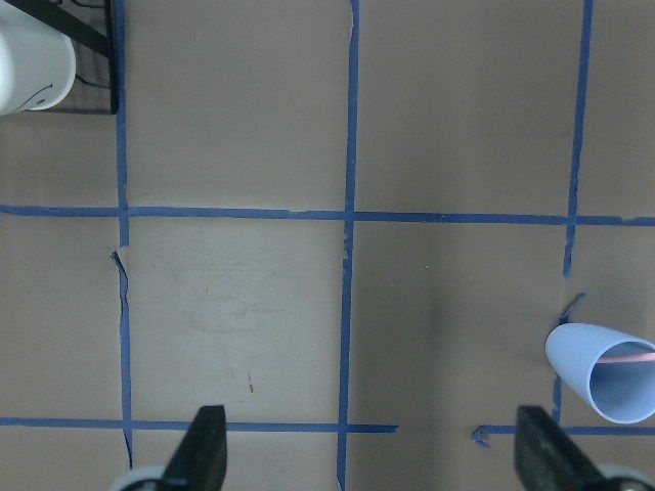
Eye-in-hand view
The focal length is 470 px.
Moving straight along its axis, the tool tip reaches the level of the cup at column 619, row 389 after 11.9 inches.
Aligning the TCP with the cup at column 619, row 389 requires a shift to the right.
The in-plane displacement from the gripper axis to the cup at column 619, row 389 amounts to 10.8 inches to the right and 4.7 inches down.
